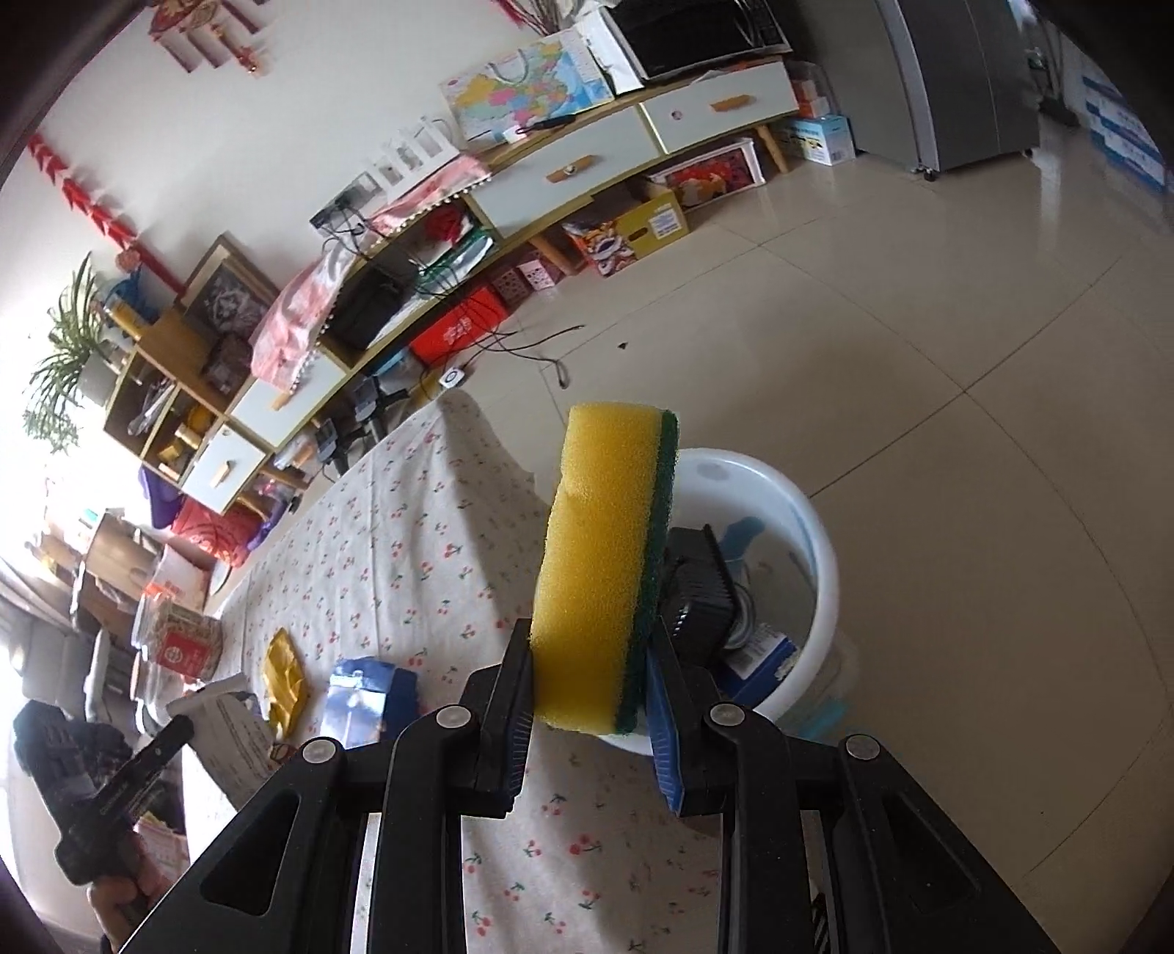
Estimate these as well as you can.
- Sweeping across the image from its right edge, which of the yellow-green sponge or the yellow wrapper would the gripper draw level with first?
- The yellow-green sponge.
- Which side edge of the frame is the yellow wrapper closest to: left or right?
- Left.
